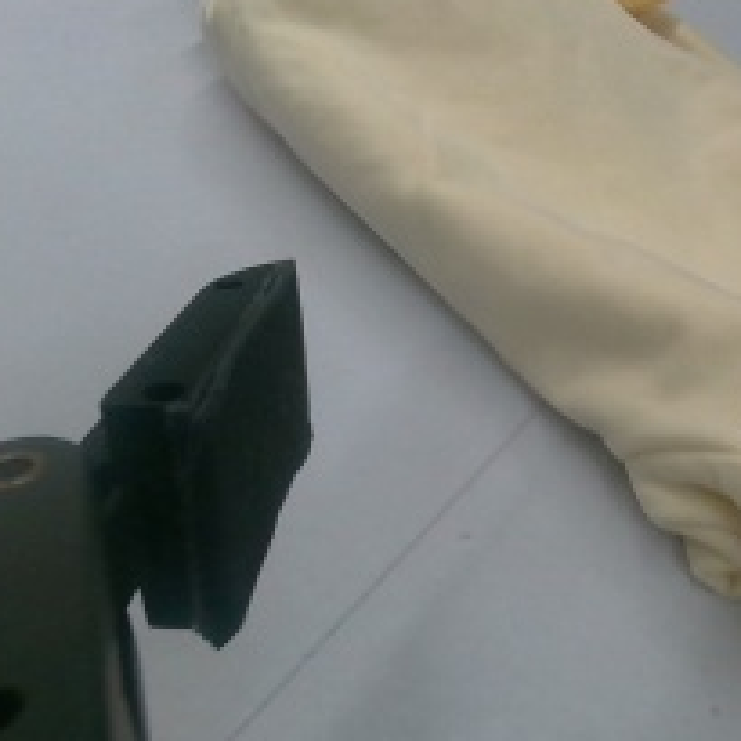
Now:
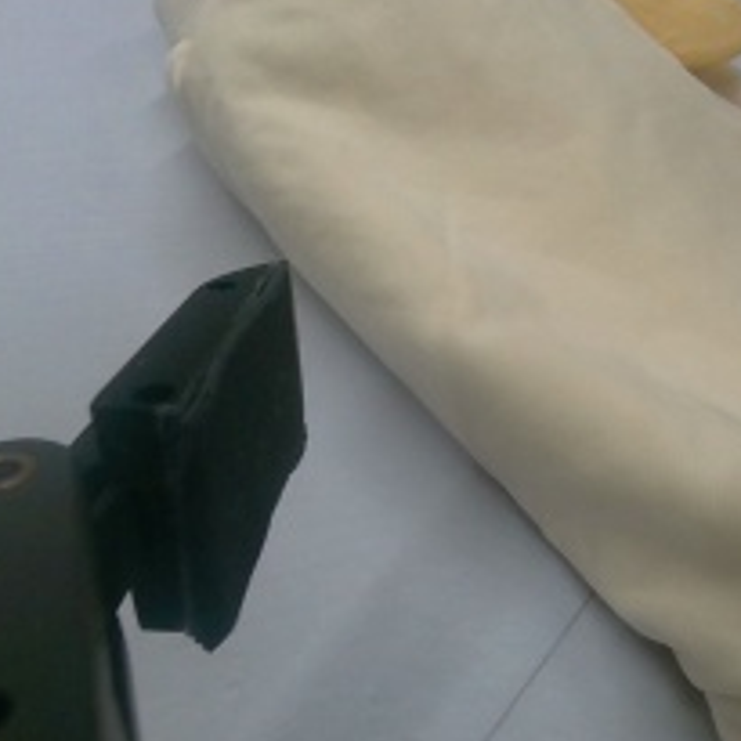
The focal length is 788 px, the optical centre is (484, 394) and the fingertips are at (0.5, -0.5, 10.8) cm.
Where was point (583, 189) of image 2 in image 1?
[534, 95]
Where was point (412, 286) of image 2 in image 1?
[394, 154]
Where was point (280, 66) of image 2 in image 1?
out of view
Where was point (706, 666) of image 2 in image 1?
[619, 430]
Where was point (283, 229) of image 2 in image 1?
[292, 123]
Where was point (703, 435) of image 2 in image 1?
[616, 254]
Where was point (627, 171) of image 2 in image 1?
[570, 83]
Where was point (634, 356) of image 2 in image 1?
[572, 215]
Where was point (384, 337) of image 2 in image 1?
[371, 200]
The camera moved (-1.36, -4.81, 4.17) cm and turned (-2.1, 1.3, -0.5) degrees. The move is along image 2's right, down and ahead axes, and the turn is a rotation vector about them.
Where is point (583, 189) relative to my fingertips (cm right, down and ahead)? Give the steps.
Match in image 1: (534, 95)
Lens distortion: small
Without the rotation = (534, 95) rotated by (2.1, -1.3, 0.5) degrees = (519, 62)
Disparity in y = 62 − 189 = -127 px
Pixels from centre = 62 − 394 = -332 px
Depth = (focal length × move down − pixels from centre × move ahead) ÷ disparity = (788 × (-4.81) − (-332) × 4.17) ÷ (-127) = (-3790.28 − (-1384.44)) ÷ (-127) = -2405.84 ÷ (-127) = 18.9 cm
Right of the camera = (x − centre x) × depth ÷ focal length = (583 − 484) × 18.9 ÷ 788 = 2.4 cm
Down from the camera = (y − centre y) × depth ÷ focal length = (189 − 394) × 18.9 ÷ 788 = -4.9 cm
Offset = (right, down, depth) − fingertips = (2.4, -4.9, 18.9) − (0.5, -0.5, 10.8) = (1.9, -4.4, 8.1) cm
Would the fingertips close on that exact spot? no
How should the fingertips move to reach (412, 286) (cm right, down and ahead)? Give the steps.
Match in image 1: (394, 154)
Lens distortion: small
Without the rotation = (394, 154) rotated by (2.1, -1.3, 0.5) degrees = (377, 120)
Disparity in y = 120 − 286 = -166 px
Pixels from centre = 120 − 394 = -274 px
Depth = (focal length × move down − pixels from centre × move ahead) ÷ disparity = (788 × (-4.81) − (-274) × 4.17) ÷ (-166) = (-3790.28 − (-1142.58)) ÷ (-166) = -2647.7 ÷ (-166) = 15.9 cm
Right of the camera = (x − centre x) × depth ÷ focal length = (412 − 484) × 15.9 ÷ 788 = -1.5 cm
Down from the camera = (y − centre y) × depth ÷ focal length = (286 − 394) × 15.9 ÷ 788 = -2.2 cm
Offset = (right, down, depth) − fingertips = (-1.5, -2.2, 15.9) − (0.5, -0.5, 10.8) = (-2.0, -1.7, 5.1) cm
Would the fingertips close on that exact spot? no
